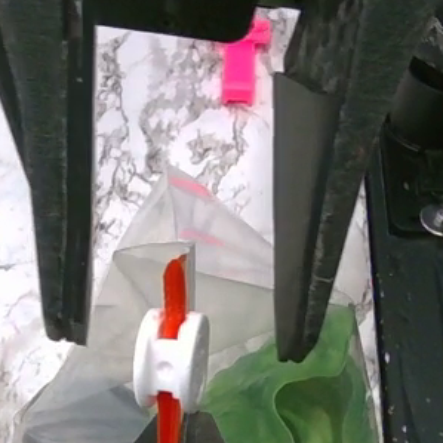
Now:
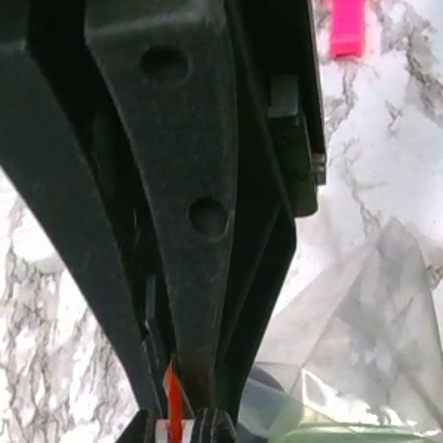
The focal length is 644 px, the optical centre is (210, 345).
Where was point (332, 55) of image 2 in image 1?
[223, 100]
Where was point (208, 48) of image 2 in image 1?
moved
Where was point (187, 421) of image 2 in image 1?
moved
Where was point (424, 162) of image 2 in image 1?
hidden
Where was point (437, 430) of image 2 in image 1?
out of view
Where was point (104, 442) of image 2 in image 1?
out of view
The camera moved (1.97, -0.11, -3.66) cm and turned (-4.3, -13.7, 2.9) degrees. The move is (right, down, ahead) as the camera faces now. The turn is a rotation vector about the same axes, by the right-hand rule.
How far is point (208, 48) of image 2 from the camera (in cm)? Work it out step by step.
In image 1: it moved, so can't triangulate
Depth ≈ 9.9 cm
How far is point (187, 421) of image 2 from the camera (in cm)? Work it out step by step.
In image 1: it moved, so can't triangulate
Depth ≈ 14.8 cm
